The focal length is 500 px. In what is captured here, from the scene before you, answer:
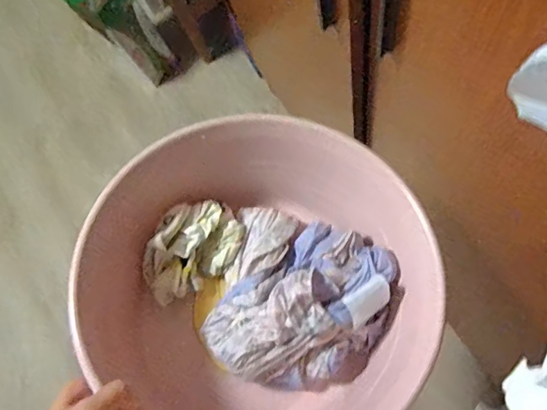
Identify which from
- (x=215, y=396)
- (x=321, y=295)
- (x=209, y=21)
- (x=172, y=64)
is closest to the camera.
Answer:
(x=321, y=295)

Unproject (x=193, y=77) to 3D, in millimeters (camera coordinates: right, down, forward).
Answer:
(-270, -430, 1688)

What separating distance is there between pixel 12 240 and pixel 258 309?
187.3 cm

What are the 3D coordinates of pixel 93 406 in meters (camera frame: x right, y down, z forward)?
(-0.139, 0.156, 0.388)

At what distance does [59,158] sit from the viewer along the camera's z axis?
1.974 meters

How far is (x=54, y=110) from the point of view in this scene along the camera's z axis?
186.6 cm

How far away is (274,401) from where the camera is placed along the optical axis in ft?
1.782

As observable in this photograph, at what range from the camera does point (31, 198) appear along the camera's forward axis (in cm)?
197.3

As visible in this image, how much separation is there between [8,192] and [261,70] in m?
1.125

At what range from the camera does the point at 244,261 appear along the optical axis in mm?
562

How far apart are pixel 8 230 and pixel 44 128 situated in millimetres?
457

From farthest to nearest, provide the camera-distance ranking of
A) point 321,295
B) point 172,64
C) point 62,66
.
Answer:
1. point 62,66
2. point 172,64
3. point 321,295

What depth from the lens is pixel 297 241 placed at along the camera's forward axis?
0.573 meters

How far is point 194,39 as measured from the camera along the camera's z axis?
155.3 cm

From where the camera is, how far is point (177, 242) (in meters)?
0.561

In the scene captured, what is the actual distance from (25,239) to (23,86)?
631 mm

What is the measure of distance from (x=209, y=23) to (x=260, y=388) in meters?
1.222

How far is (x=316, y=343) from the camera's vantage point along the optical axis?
50.0 cm

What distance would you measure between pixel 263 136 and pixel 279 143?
1.9cm

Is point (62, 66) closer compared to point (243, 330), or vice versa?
point (243, 330)

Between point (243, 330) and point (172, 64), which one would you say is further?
point (172, 64)

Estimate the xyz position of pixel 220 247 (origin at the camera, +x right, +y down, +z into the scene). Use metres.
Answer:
(-0.060, 0.049, 0.573)
